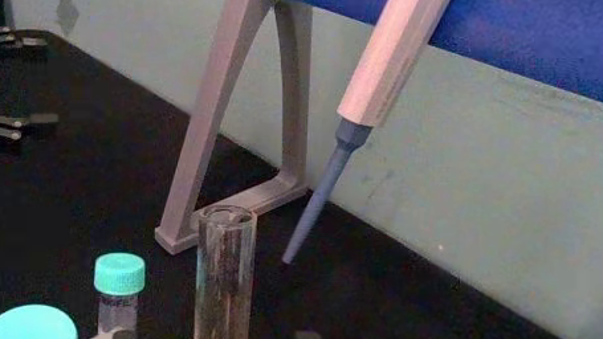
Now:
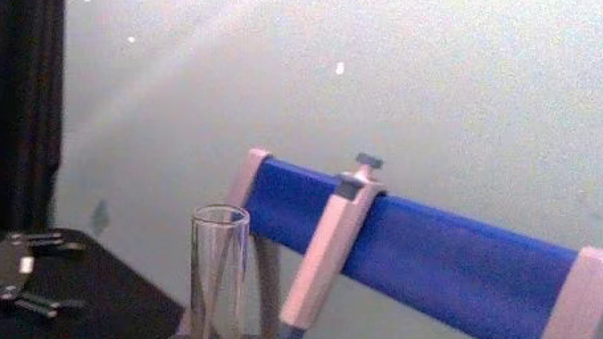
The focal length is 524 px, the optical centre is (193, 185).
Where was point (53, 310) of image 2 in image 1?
[17, 131]
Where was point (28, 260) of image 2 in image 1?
out of view
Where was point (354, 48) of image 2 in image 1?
out of view
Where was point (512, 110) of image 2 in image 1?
out of view
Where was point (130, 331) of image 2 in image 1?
[122, 143]
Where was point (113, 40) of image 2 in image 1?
out of view
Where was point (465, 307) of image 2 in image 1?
out of view
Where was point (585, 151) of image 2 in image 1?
out of view
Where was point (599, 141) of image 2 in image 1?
out of view
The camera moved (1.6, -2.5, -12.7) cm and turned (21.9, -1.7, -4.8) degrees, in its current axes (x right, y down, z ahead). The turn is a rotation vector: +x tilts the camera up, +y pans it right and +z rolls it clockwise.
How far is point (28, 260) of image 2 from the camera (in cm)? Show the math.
In image 1: out of view, so can't triangulate
Depth by eye ≈ 49.4 cm
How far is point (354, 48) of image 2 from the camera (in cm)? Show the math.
In image 1: out of view, so can't triangulate
Depth by eye ≈ 52.3 cm
